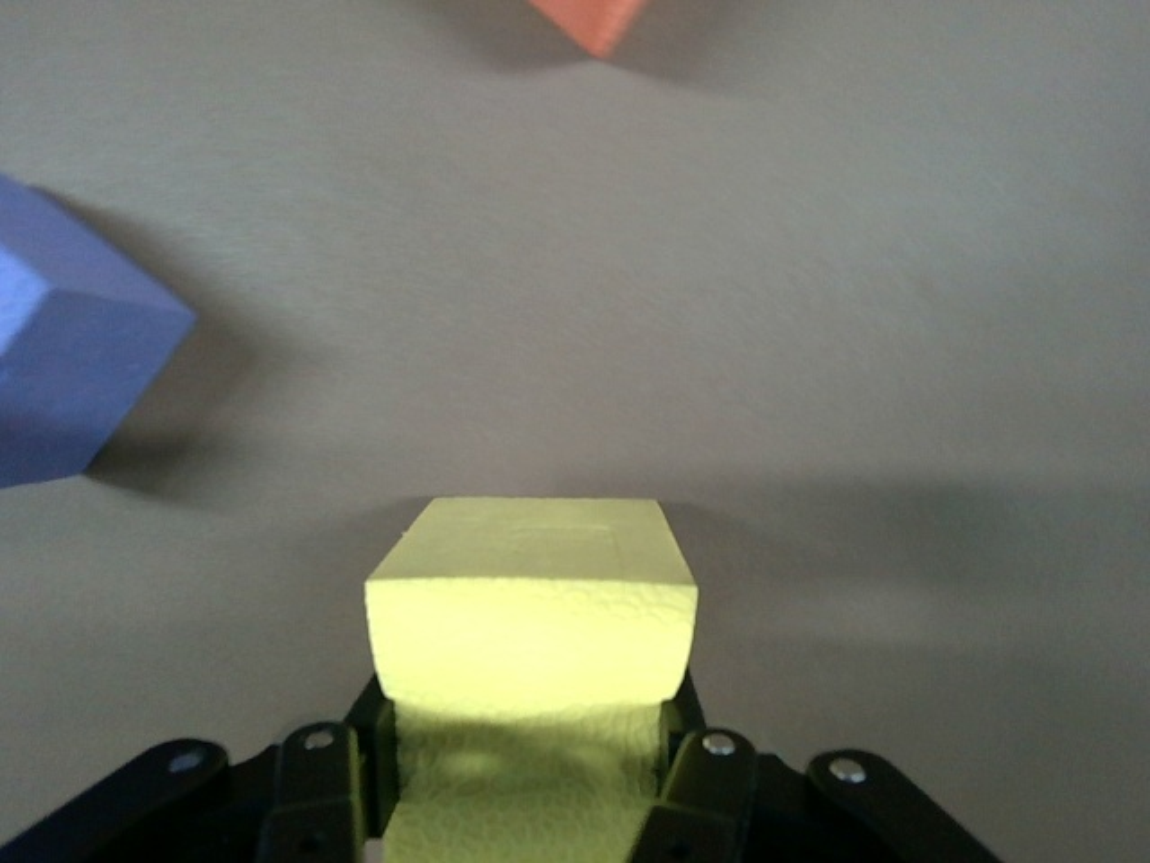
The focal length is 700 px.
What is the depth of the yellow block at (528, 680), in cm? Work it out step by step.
Actual size ≈ 5.3 cm
Opposite edges: (381, 680), (680, 680)
Size in pixels = 680 − 381 = 299 px
Distance = focal length × actual size ÷ size in pixels = 700 × 5.3 ÷ 299 = 12.4 cm
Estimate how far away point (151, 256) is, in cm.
19.4
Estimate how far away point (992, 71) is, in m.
0.201
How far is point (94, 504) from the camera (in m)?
0.200
